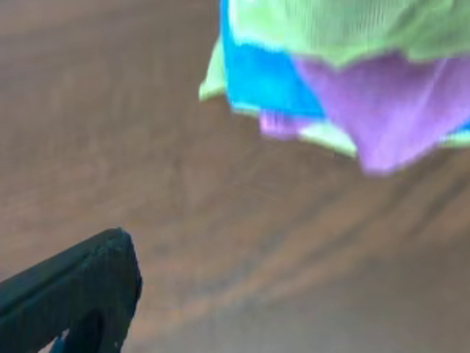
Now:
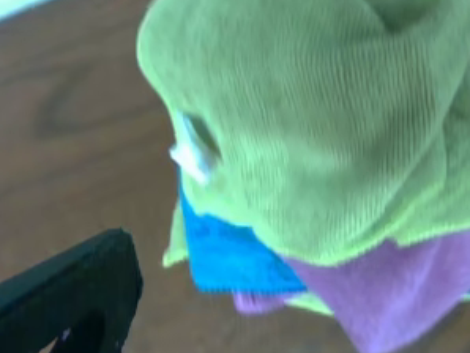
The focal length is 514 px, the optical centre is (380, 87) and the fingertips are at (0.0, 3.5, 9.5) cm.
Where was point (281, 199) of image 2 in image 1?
[316, 5]
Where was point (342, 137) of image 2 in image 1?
out of view
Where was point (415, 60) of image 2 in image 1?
out of view
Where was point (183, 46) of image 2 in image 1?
out of view
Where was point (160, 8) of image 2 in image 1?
out of view
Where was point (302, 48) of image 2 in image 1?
out of view
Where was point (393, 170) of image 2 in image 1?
out of view
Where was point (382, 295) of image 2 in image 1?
[388, 109]
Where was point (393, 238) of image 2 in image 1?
[405, 50]
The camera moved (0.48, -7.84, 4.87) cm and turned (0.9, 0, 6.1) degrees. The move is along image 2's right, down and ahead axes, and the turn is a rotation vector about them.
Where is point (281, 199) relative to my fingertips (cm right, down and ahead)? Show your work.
In image 1: (316, 5)
Lens distortion: small
Without the rotation = (316, 5) rotated by (-0.9, 0, -6.1) degrees = (308, 20)
Parallax in y = 20 - 199 = -179 px
Pixels from centre = 20 - 87 = -67 px
Depth = (focal length * move down - pixels from centre * move ahead) / parallax = (514 * (-7.84) - (-67) * 4.87) / (-179) = (-4029.76 - (-326.29)) / (-179) = -3703.47 / (-179) = 20.7 cm
Right of the camera = (x - centre x) * depth / focal length = (281 - 380) * 20.7 / 514 = -4.0 cm
Down from the camera = (y - centre y) * depth / focal length = (199 - 87) * 20.7 / 514 = 4.5 cm
Offset = (right, down, depth) - fingertips = (-4.0, 4.5, 20.7) - (0.0, 3.5, 9.5) = (-4.0, 1.0, 11.2) cm
Between the fingers? no
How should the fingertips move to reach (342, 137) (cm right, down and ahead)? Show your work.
In image 1: out of view, so can't triangulate
Depth by eye ≈ 19.6 cm
Right of the camera = (x - centre x) * depth / focal length = (342 - 380) * 19.6 / 514 = -1.4 cm
Down from the camera = (y - centre y) * depth / focal length = (137 - 87) * 19.6 / 514 = 1.9 cm
Offset = (right, down, depth) - fingertips = (-1.4, 1.9, 19.6) - (0.0, 3.5, 9.5) = (-1.4, -1.6, 10.1) cm
Between the fingers? no
